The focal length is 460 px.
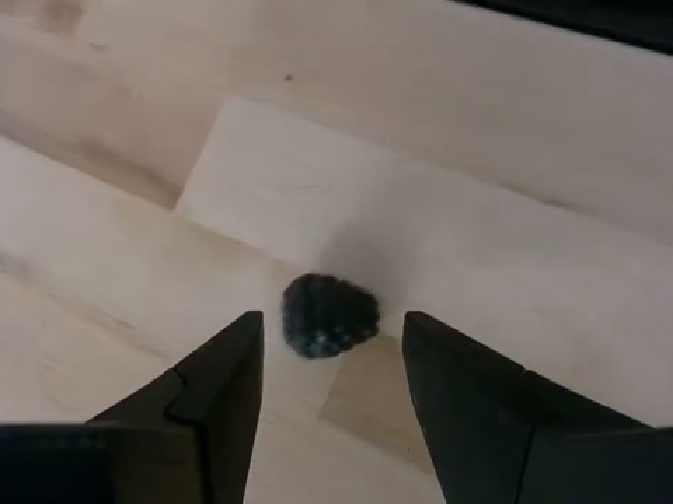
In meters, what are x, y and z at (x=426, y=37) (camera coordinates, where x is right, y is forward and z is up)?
(0.027, 0.141, 0.066)

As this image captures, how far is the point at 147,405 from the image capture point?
59 mm

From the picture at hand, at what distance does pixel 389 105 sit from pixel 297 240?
49 millimetres

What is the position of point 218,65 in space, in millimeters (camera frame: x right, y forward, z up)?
(-40, 150, 63)

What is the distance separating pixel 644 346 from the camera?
12.2cm

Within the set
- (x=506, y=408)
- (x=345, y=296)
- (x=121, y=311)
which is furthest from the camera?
(x=121, y=311)

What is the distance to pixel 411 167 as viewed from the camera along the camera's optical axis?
137 millimetres

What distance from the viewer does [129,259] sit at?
0.145 meters

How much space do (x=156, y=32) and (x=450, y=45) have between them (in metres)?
0.100

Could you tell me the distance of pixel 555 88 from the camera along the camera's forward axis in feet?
0.440

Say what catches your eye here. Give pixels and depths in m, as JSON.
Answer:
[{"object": "dark berry", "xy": [328, 315], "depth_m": 0.116}]

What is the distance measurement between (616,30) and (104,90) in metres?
0.162

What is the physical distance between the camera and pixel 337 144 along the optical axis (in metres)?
0.141

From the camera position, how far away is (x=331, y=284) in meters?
0.122

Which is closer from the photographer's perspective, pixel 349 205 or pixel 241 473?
pixel 241 473

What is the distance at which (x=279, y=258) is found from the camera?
0.138 meters

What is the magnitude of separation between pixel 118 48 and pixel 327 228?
10.2cm

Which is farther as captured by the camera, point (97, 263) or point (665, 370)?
point (97, 263)
